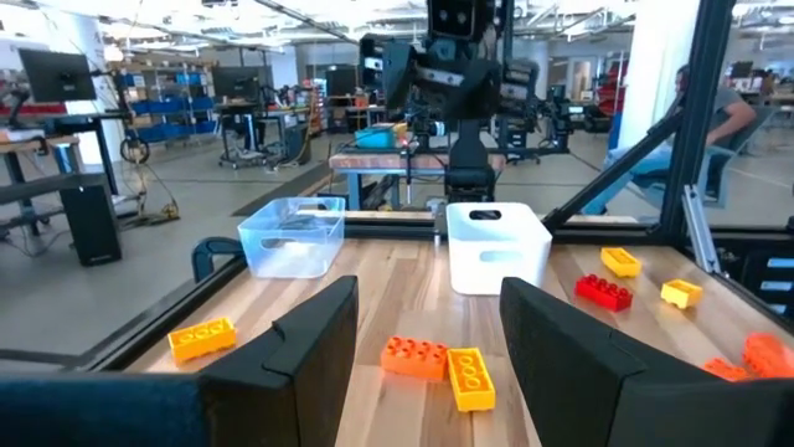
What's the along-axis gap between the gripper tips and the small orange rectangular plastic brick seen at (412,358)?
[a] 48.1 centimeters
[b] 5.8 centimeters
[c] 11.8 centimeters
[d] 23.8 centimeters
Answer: d
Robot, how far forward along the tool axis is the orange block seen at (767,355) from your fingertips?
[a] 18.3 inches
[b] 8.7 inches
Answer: b
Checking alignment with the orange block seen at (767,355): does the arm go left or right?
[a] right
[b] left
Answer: a
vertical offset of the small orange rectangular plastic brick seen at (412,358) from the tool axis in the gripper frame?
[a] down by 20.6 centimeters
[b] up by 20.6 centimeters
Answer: a
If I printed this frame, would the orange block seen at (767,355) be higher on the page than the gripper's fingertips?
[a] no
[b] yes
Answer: a
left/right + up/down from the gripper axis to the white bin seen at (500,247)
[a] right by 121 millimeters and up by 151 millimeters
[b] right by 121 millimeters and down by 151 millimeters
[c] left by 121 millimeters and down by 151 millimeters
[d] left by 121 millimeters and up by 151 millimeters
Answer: b
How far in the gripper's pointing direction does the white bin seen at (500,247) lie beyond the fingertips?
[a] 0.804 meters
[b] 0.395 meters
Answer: b
